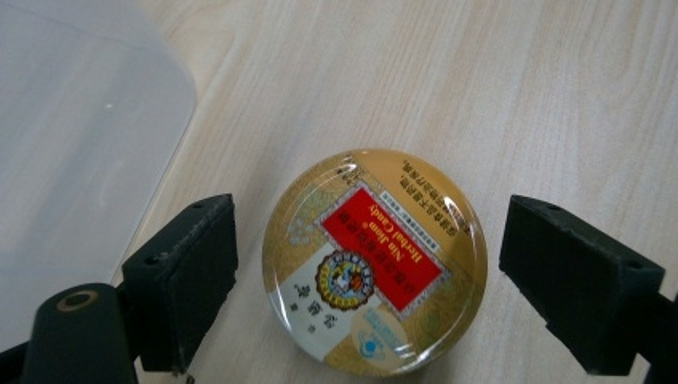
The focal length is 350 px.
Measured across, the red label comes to 15 mm.
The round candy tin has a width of 69 mm.
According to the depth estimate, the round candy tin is 108 mm from the camera.
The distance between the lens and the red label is 110 mm.
